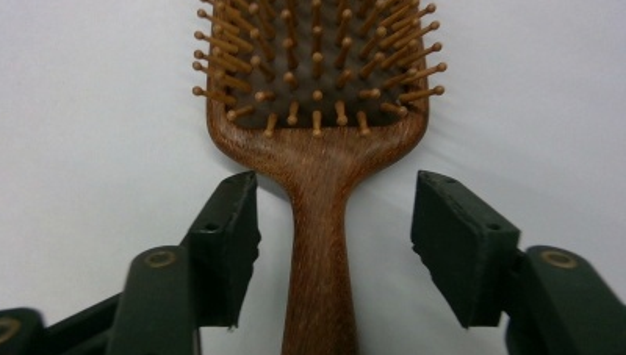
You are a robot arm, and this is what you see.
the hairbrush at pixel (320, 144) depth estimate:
0.104 metres
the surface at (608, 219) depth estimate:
0.127 metres
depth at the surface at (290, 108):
0.104 metres
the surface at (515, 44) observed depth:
0.148 metres
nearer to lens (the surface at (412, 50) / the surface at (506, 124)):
the surface at (412, 50)
